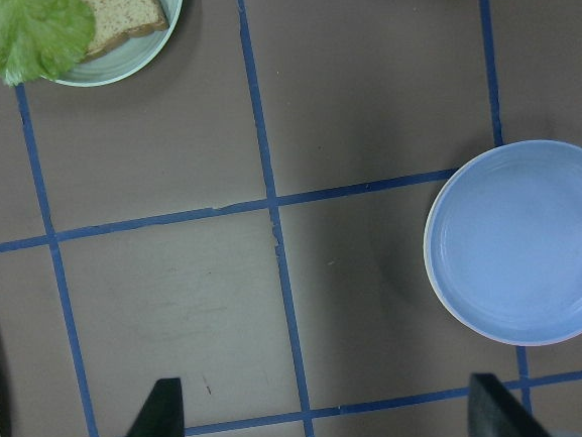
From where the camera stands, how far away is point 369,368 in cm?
51.6

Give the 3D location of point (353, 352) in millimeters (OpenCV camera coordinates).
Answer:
(69, 147, 514)

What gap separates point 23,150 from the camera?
19.49 inches

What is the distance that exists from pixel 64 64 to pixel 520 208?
1.583 feet

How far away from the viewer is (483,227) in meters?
0.490

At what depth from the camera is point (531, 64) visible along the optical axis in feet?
1.571

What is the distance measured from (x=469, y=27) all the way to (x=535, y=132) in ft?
0.418

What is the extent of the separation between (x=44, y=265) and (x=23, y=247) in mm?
30

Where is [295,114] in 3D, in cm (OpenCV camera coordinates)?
(0.4, -10.8, 48.8)

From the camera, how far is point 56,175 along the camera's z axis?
1.631 ft

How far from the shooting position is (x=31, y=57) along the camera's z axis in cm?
44.6

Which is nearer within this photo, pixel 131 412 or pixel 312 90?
pixel 312 90

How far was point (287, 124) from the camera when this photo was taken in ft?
1.603

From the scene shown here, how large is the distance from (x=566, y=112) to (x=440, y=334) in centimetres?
26.6

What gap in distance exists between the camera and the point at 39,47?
1.477 feet

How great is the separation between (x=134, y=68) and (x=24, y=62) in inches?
3.96

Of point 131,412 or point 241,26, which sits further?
point 131,412

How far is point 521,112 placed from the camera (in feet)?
1.590

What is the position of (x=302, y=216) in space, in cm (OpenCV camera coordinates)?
(1.2, -0.2, 49.9)

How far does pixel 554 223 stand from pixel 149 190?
0.426 meters

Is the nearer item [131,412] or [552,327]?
[552,327]
